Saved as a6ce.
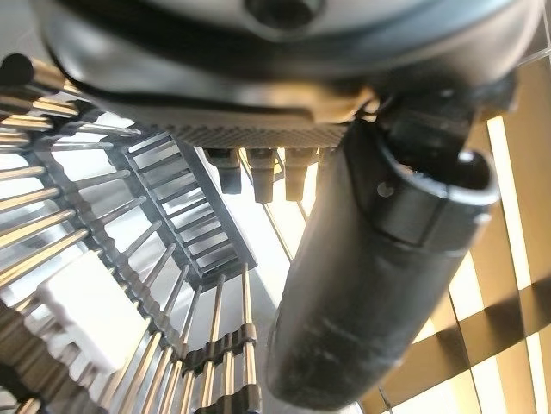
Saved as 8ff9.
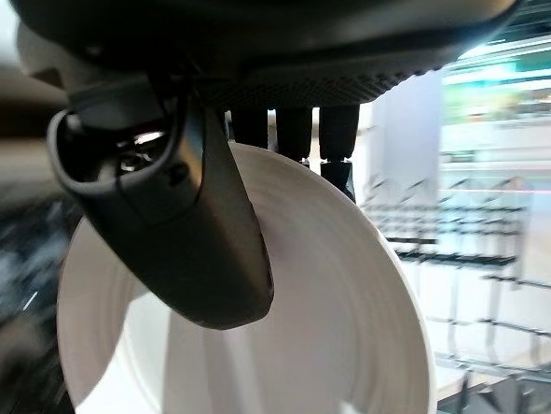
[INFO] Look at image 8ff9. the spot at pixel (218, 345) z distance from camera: 14.1 centimetres.
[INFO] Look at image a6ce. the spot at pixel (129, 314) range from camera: 17.5 centimetres.
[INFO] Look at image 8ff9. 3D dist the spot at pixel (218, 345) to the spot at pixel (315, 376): 5.0 centimetres.
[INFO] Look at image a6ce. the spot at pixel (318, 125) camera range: 6.5 centimetres.
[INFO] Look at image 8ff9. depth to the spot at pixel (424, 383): 9.9 centimetres.
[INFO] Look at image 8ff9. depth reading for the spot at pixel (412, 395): 10.2 centimetres.
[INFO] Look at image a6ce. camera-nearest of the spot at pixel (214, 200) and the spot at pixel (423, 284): The spot at pixel (423, 284).
